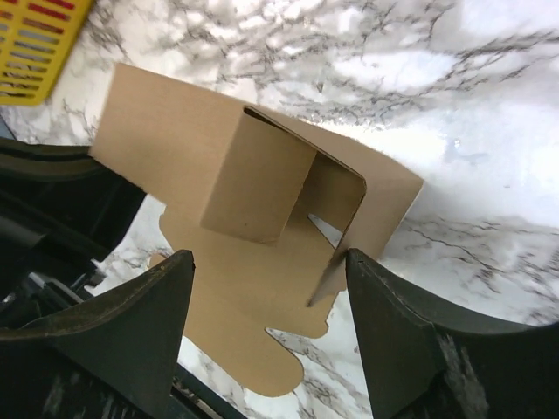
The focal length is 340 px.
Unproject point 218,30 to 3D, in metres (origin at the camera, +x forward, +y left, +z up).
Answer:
(0.291, 0.054, 0.154)

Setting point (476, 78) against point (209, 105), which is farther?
point (476, 78)

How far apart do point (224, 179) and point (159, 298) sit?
0.07 meters

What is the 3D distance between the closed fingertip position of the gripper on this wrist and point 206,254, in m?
0.17

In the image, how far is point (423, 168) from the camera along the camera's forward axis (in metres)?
0.21

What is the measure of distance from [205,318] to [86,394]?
0.827 feet

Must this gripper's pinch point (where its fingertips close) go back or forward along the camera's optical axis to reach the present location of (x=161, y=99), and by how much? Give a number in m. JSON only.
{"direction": "forward", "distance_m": 0.031}

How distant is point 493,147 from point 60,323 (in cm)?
20.8

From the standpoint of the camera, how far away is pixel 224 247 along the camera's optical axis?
29.5 cm

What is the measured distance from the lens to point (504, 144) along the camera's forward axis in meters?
0.18

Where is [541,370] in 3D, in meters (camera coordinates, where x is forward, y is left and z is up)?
(0.041, -0.031, -0.019)

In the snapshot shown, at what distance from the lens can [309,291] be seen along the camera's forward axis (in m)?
0.25

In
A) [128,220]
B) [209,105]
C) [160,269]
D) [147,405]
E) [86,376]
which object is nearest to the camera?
[86,376]

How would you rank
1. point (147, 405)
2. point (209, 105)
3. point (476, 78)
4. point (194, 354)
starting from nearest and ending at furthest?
point (147, 405) < point (209, 105) < point (476, 78) < point (194, 354)

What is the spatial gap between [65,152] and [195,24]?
0.570 feet

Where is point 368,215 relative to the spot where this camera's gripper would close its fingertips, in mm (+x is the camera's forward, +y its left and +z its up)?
(3, -44, 18)

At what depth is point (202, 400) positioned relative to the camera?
323mm

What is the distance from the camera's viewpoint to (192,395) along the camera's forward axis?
0.33 meters

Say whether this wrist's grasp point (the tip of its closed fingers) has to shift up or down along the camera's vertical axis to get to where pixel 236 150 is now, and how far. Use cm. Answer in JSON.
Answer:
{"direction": "up", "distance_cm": 4.8}

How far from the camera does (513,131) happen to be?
0.18 metres

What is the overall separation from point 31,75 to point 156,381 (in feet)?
1.50

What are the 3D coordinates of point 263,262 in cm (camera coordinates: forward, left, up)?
(27.3, 1.5, -4.1)

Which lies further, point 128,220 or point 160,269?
point 128,220

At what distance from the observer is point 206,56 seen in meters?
0.30

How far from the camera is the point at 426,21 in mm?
203

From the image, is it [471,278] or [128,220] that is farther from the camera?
[128,220]

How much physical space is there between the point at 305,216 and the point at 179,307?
14.0 cm
